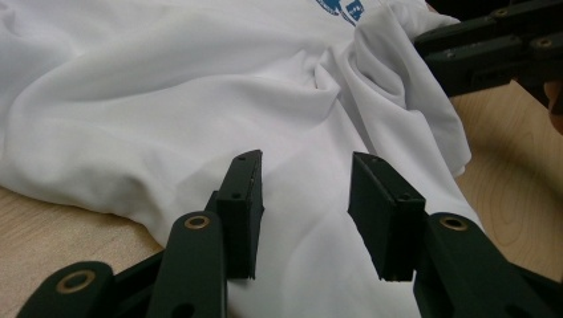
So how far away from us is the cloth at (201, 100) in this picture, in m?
Roughly 0.113 metres from the viewpoint.

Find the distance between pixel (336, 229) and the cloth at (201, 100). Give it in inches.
The distance is about 2.8 inches.

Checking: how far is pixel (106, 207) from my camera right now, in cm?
I'd estimate 8.4 centimetres.

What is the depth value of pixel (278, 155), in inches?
I'd say 4.6 inches.

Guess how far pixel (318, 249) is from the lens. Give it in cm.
Depth: 9.9 centimetres.

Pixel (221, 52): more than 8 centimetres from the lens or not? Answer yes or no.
yes

